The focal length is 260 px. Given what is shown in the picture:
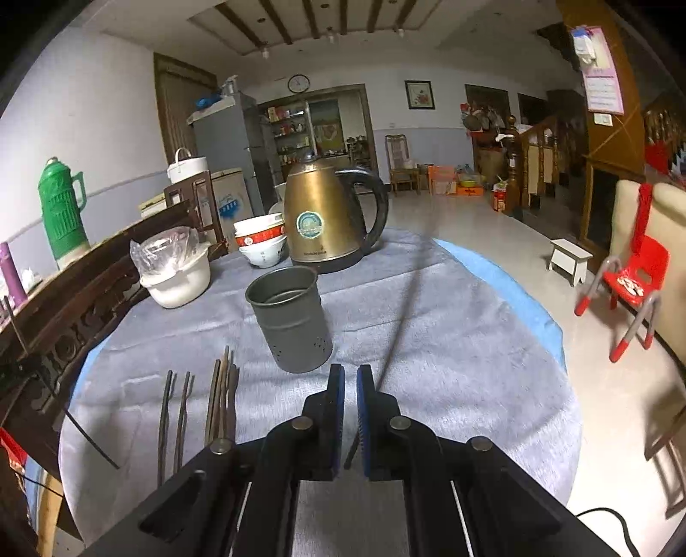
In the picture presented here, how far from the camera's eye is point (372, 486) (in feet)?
0.567

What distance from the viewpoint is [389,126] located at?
3.664 meters

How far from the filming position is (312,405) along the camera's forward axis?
3.53 inches

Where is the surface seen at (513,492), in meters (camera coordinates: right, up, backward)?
(0.042, -0.048, -0.043)

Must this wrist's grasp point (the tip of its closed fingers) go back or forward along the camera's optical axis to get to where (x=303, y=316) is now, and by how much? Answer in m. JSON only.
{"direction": "forward", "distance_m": 0.130}

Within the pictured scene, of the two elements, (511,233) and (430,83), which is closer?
(511,233)

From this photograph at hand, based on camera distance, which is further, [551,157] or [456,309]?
[551,157]

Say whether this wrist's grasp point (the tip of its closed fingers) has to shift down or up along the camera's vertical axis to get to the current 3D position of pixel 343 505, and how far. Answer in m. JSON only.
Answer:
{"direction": "down", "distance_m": 0.123}

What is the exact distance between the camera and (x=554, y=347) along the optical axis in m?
0.235

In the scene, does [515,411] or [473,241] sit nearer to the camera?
[515,411]

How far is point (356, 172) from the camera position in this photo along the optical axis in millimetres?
441

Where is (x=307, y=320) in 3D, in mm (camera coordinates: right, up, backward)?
(-40, -19, -264)

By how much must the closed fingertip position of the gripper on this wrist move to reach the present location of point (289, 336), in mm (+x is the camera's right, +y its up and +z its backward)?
(-61, 1, -135)

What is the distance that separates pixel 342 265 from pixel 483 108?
5.139 metres

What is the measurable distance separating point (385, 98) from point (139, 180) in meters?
3.858

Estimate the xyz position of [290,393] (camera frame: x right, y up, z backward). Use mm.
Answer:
(-61, -98, -267)

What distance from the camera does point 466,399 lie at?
22.5cm

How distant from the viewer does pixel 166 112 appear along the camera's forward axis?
5.330ft

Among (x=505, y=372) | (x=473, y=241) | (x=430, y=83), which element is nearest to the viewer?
(x=505, y=372)

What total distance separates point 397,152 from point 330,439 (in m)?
4.606

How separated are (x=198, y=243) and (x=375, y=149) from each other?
13.903 feet

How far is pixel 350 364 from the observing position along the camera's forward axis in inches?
11.33

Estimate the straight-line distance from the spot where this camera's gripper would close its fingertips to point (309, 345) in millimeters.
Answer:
155

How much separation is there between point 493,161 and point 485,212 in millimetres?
1814

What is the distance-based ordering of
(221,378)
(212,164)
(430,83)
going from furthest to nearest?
(430,83)
(212,164)
(221,378)

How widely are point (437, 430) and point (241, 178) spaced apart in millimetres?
2659

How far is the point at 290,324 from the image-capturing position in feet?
0.841
